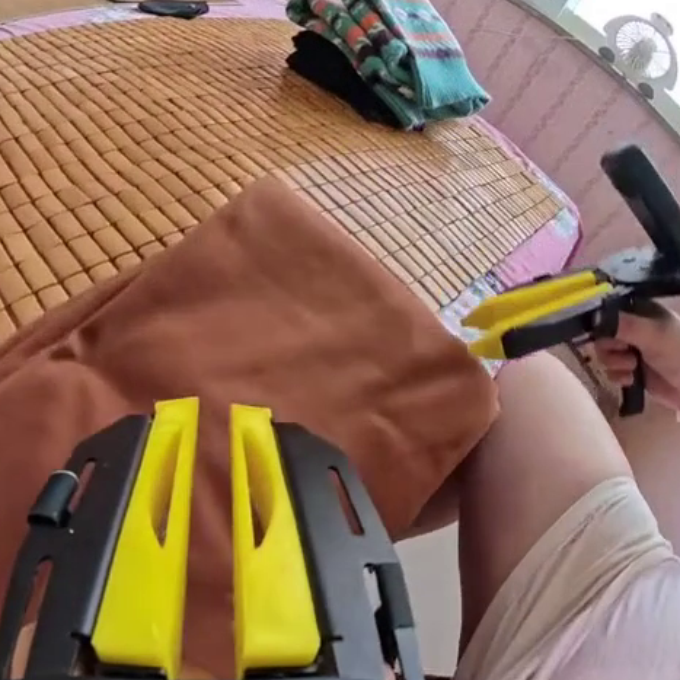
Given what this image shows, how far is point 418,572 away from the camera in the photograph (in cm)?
72.2

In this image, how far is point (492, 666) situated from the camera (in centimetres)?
21.2

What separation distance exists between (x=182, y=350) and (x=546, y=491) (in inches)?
11.26

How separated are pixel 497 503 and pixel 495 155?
668 mm

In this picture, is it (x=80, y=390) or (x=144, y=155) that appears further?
(x=144, y=155)

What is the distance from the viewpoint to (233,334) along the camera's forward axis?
24.4cm

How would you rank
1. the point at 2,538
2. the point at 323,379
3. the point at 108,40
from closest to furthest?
the point at 2,538, the point at 323,379, the point at 108,40

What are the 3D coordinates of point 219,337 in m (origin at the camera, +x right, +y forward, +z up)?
(-0.071, 0.238, 0.003)

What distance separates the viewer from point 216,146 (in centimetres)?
38.4

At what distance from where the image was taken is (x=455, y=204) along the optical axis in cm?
52.9

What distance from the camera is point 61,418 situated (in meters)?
0.166

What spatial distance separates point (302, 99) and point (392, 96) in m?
0.129

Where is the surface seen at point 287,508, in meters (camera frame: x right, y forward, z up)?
(-0.010, 0.082, -0.036)

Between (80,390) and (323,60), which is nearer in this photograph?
(80,390)

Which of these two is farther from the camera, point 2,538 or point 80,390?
point 80,390

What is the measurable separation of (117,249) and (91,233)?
0.094 ft

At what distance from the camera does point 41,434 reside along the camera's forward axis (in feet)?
0.510

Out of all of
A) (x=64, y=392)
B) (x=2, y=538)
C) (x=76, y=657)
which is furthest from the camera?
(x=64, y=392)

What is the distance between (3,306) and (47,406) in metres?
0.096

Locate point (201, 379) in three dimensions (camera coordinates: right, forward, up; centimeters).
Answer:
(-7.6, 21.9, -2.1)

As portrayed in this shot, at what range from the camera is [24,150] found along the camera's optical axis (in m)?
0.286

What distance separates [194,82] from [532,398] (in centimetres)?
52.8

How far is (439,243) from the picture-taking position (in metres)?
0.447
